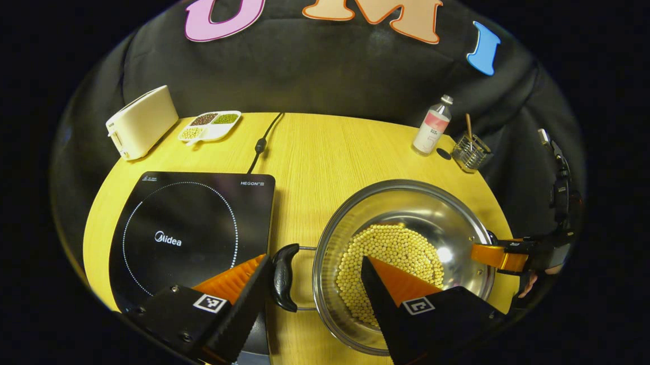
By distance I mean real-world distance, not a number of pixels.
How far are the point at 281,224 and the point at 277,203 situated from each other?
0.04 metres

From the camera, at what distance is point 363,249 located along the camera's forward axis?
7.55 inches

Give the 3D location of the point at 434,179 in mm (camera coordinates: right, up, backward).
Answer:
(249, 8, -355)

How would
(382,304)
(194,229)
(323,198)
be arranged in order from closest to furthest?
(382,304) → (194,229) → (323,198)

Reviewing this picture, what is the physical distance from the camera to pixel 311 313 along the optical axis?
150mm

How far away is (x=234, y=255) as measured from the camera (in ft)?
0.46

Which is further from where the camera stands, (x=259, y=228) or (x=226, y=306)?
(x=259, y=228)

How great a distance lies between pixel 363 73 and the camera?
345 millimetres

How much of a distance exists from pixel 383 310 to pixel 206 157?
0.35 meters

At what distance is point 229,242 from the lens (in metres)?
0.15

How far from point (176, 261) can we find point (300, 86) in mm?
436

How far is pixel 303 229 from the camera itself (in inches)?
8.74

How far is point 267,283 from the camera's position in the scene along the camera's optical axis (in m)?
0.11

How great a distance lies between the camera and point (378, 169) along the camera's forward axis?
1.090 ft

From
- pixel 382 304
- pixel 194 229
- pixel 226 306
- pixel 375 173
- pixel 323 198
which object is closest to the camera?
pixel 226 306

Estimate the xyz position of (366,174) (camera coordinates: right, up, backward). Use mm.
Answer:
(75, 16, -314)

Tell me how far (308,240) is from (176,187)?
194mm

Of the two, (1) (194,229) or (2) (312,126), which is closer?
(1) (194,229)

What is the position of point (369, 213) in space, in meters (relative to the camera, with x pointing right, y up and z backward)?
(0.053, -0.042, -0.207)

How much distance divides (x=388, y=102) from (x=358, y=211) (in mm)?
388

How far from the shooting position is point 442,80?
33.2 centimetres

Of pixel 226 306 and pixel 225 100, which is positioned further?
pixel 225 100

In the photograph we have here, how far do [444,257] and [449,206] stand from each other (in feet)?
0.27
